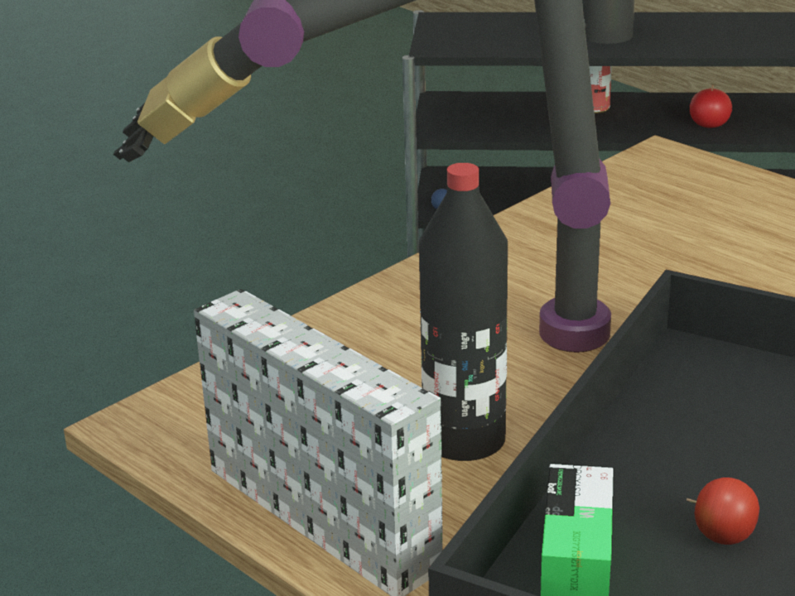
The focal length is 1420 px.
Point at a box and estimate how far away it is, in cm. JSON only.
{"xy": [577, 531], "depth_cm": 125.8}
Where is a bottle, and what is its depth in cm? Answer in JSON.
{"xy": [464, 318], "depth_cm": 139.2}
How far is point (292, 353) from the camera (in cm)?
130.1
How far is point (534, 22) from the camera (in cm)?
254.2
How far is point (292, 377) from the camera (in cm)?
128.7
